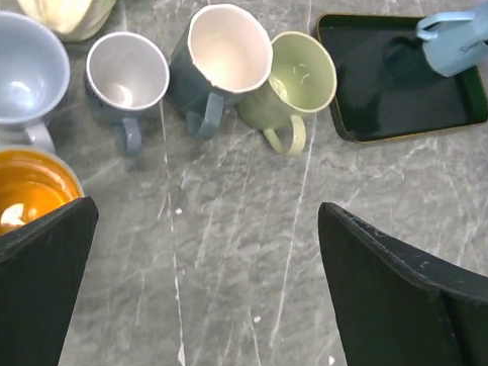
- Which way, leftward or rightward in the camera's view, must the handle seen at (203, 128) be slid to knock into the orange-lined mug?
= leftward
- Suppose the orange-lined mug and the handle swapped spots. In the image, which side of the orange-lined mug would the handle then be on: right or left?
= left
- If the picture were mirrored top-to-bottom, would the handle then sit nearer the top edge than the orange-lined mug?
= no
- In a coordinate system for this image where y increases upward, would the orange-lined mug get a lower y value than the handle?
= yes
